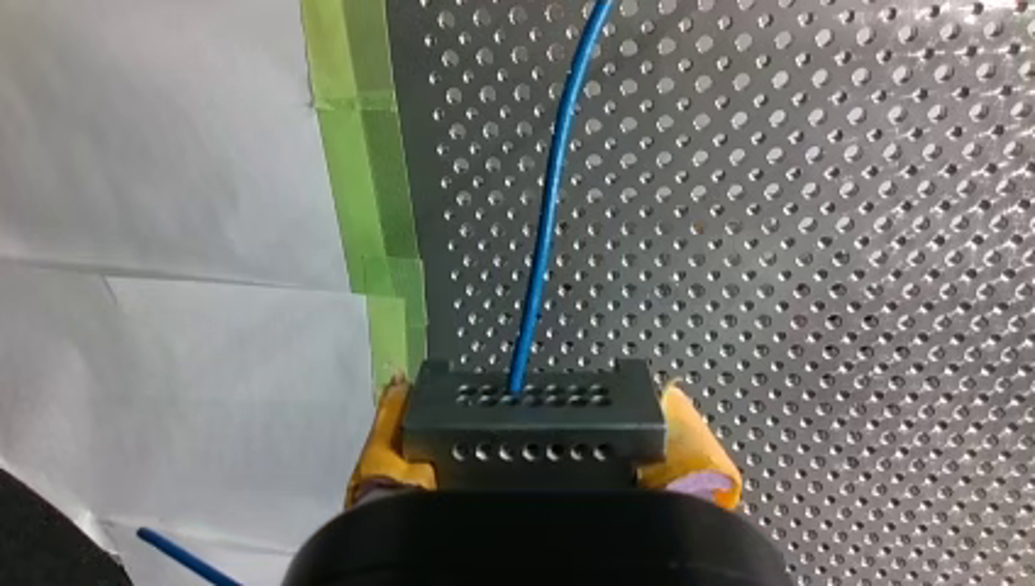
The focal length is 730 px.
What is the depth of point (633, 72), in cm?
40.2
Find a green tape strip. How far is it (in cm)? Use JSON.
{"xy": [372, 235], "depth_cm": 46.8}
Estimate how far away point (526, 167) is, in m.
0.44
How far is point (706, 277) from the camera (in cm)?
44.4
